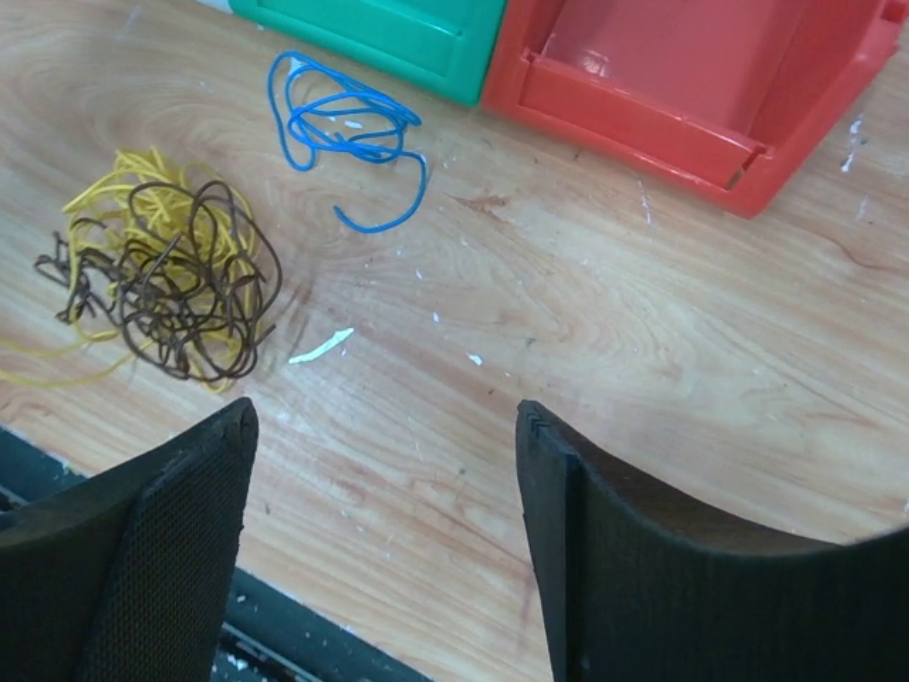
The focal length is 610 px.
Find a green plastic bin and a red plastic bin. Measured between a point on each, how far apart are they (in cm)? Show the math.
Green plastic bin: pixel (423, 39), depth: about 24.6 cm
Red plastic bin: pixel (703, 88), depth: about 26.9 cm
Gap in the image plane: about 12.5 cm
Depth gap = 26.9 - 24.6 = 2.3 cm
Total distance = sqrt(gap in the image plane^2 + depth gap^2) = sqrt(12.5^2 + 2.3^2) = 12.7 cm
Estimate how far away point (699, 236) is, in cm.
26.8
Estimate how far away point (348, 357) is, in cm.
28.5
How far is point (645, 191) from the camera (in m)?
0.272
